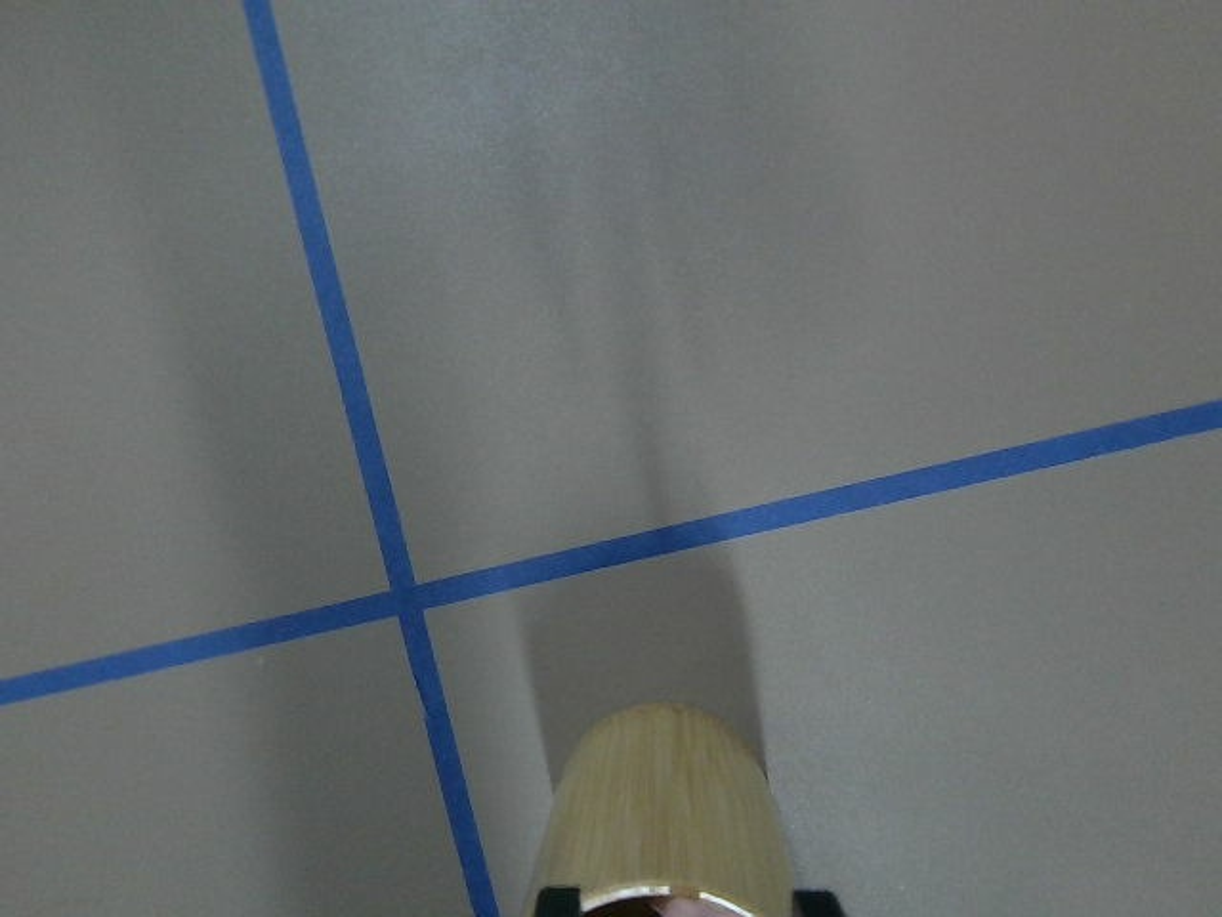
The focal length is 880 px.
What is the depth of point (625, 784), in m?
0.27
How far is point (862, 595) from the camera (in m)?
0.33
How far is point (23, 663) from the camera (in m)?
0.35
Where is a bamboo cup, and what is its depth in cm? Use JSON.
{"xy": [663, 812], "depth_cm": 24.6}
